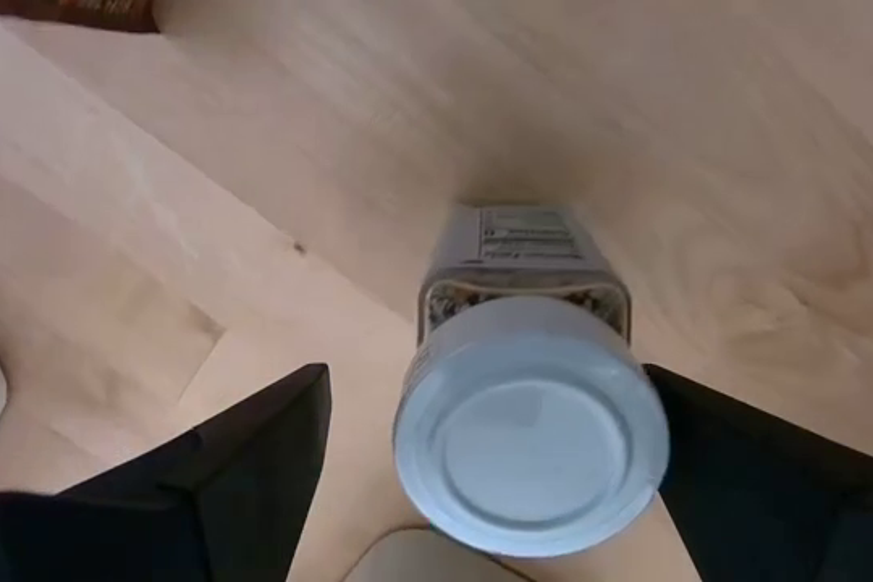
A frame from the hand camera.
Sideways distance, fingertips to the white-capped jar at (531,443), in mm?
Answer:
right 4 mm
